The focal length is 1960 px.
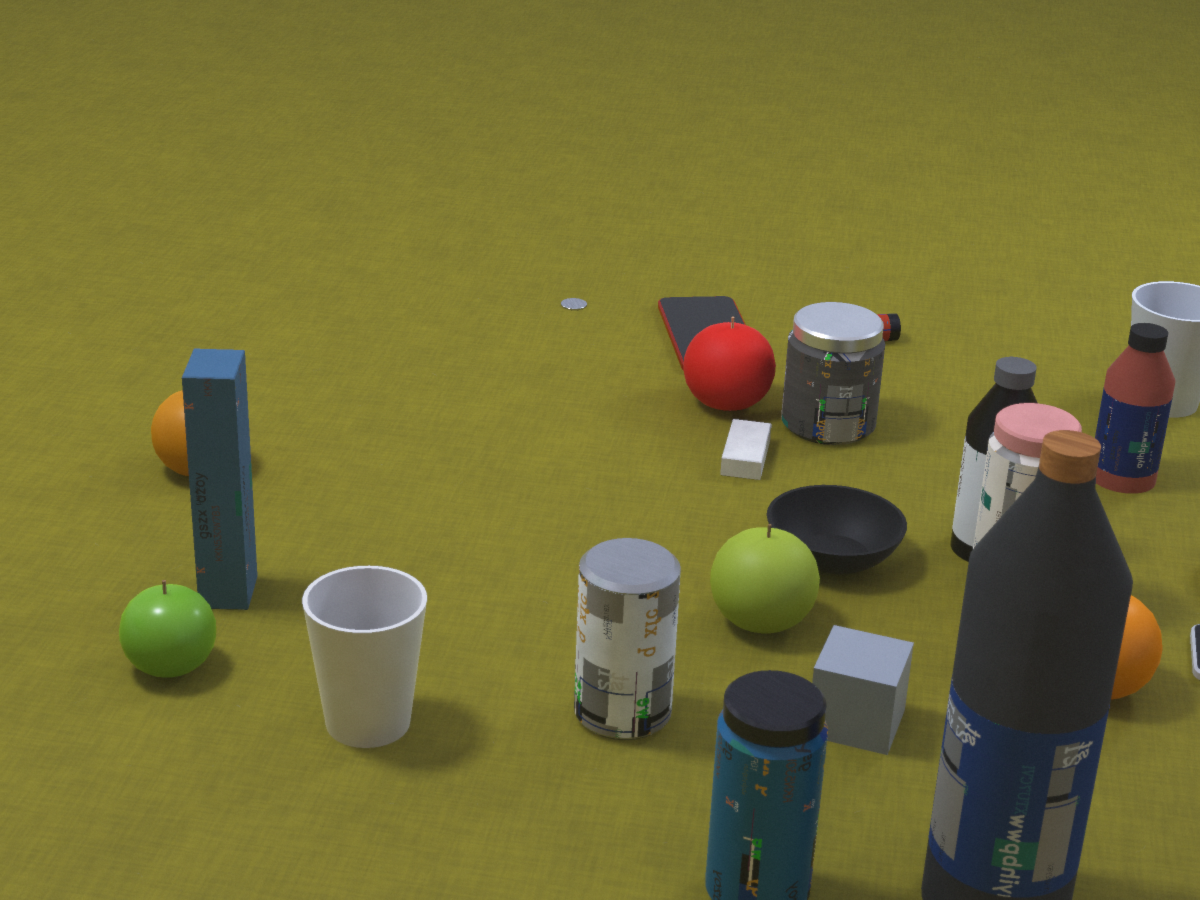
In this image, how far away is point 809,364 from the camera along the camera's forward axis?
1654mm

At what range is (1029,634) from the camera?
40.97 inches

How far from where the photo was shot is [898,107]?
8.227ft

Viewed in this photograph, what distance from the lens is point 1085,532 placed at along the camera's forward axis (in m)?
1.032

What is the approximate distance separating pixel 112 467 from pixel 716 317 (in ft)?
1.979

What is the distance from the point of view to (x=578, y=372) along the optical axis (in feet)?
5.888

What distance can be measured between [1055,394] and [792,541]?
489mm

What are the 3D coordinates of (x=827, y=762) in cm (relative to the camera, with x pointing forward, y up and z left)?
(129.2, -20.6, -15.0)

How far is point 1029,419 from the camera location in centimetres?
140.5

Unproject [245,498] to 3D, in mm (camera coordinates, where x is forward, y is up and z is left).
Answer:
(1401, -35, 253)

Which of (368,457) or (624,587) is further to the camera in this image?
(368,457)

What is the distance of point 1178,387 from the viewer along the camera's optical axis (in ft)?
5.701

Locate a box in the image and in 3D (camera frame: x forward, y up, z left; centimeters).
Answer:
(220, 476), at (137.5, -1.9, 26.6)

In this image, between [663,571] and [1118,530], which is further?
[1118,530]

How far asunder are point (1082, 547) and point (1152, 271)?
43.35 inches

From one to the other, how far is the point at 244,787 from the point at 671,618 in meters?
0.293

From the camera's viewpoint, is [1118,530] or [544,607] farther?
[1118,530]

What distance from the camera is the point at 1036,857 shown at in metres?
1.108
